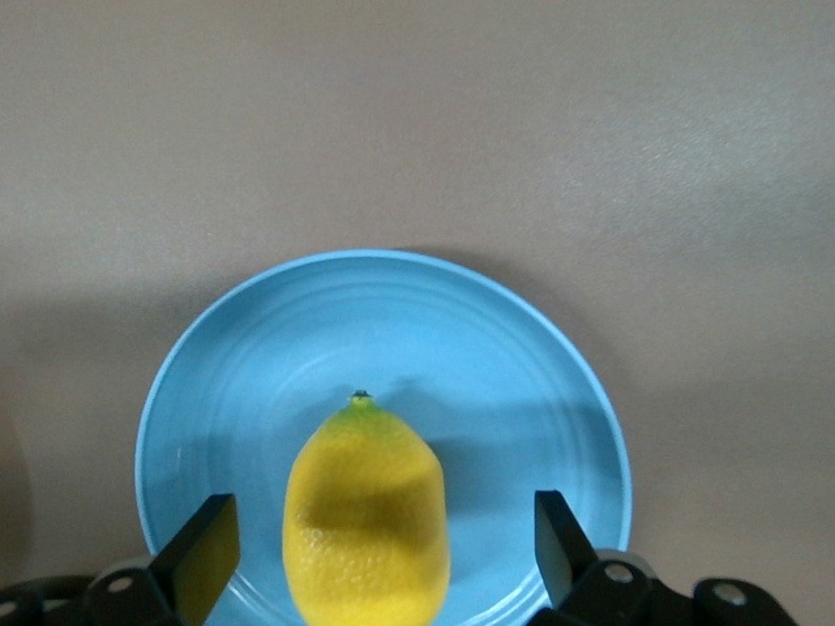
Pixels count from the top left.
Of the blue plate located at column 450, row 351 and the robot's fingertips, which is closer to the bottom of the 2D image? The robot's fingertips are nearer the bottom of the 2D image than the blue plate located at column 450, row 351.
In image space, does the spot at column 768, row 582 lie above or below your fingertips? In the picture, the spot at column 768, row 582 is below the fingertips.
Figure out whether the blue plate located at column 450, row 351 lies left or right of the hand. Right, no doubt.
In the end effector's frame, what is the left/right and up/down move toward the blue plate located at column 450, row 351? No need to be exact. Move 2 centimeters to the right and 4 centimeters up.
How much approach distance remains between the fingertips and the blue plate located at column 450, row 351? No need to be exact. 4 centimeters along the approach axis.
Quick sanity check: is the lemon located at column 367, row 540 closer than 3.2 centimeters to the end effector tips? yes
